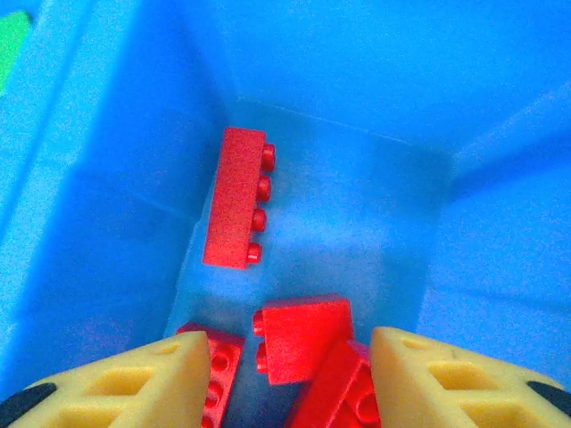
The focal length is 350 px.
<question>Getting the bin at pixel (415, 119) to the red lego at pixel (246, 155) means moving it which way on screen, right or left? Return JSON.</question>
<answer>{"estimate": "left"}</answer>
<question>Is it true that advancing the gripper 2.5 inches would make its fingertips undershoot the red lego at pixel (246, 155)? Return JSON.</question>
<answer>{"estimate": true}</answer>
